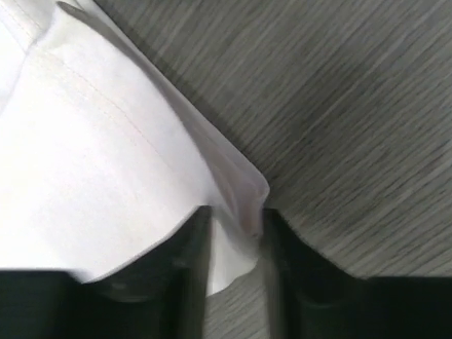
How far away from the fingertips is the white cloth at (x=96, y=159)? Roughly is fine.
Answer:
7 cm.
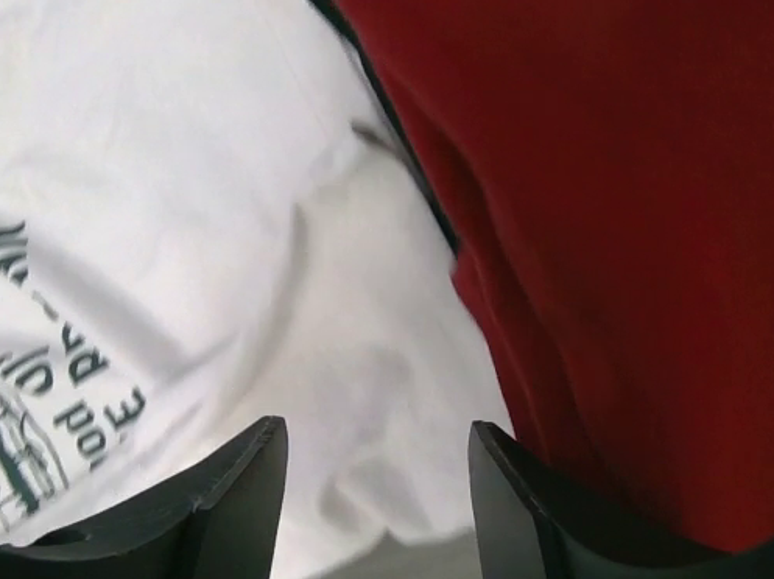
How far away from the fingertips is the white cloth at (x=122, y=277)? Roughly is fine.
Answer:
16 cm.
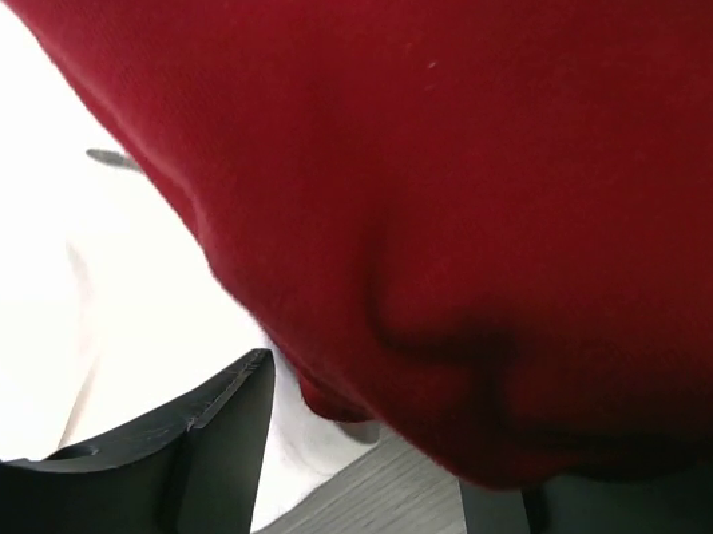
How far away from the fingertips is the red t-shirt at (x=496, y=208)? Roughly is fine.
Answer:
10 cm.
